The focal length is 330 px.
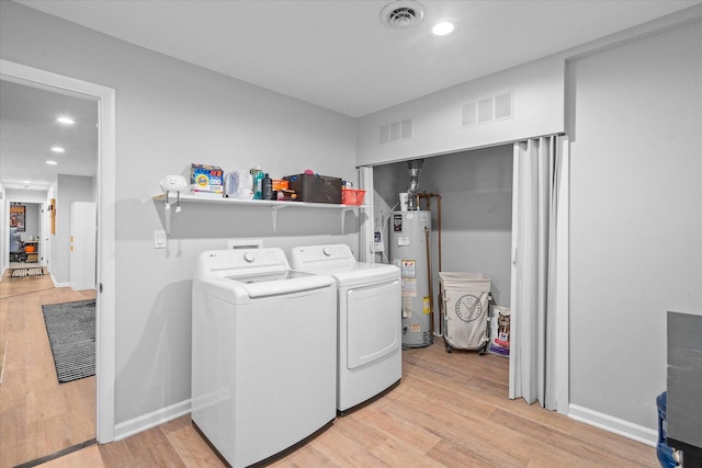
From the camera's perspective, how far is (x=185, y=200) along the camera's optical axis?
2227 millimetres

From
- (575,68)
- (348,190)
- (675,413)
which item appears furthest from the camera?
(348,190)

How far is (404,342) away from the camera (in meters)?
3.46

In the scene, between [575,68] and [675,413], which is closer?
[675,413]

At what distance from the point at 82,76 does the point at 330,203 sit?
182 cm

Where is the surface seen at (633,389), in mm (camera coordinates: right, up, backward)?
(1697, -936, -2000)

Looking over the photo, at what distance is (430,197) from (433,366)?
1.86 meters

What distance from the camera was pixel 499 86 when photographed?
246cm

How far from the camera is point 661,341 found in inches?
75.4

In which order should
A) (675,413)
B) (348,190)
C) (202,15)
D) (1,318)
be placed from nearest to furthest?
(675,413)
(202,15)
(348,190)
(1,318)

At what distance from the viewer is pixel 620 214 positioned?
204 cm

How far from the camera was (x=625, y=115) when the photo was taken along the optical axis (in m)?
2.02

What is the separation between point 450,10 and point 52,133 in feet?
15.7

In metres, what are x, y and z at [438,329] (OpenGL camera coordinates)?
(1.00, -1.09, -3.82)

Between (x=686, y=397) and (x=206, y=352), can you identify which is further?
(x=206, y=352)

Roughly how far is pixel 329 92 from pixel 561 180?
192 cm

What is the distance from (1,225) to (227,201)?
10471 millimetres

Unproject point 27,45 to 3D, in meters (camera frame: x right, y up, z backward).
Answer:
(-1.68, 0.98, -1.73)

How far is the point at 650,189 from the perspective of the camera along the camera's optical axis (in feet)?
6.38

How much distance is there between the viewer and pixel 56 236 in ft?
23.5

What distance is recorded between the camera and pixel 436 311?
3836 millimetres

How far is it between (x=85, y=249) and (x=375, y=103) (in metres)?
6.72
